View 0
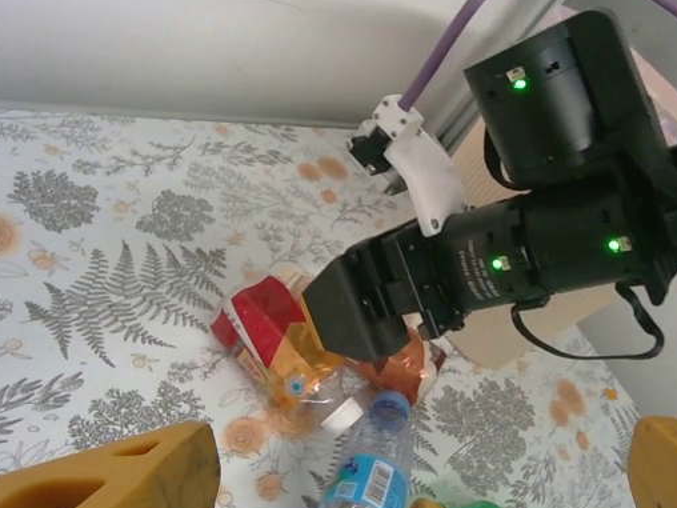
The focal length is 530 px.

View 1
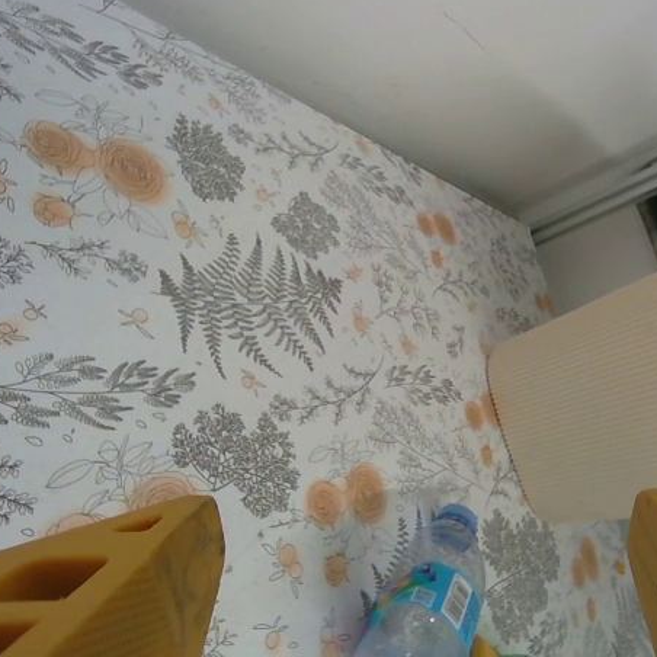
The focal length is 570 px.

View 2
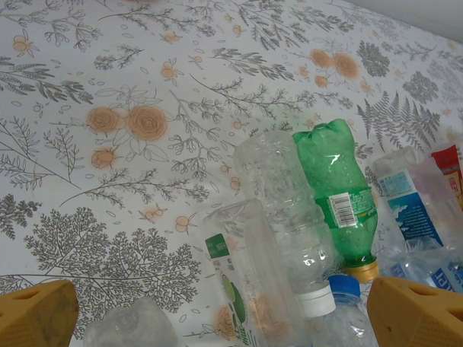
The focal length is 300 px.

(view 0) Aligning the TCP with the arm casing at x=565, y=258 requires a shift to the right.
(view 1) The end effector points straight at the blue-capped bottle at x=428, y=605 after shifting 0.00 meters to the right and 0.20 meters down.
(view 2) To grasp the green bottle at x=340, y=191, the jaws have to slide right.
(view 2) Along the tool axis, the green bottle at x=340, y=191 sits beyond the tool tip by 0.18 meters.
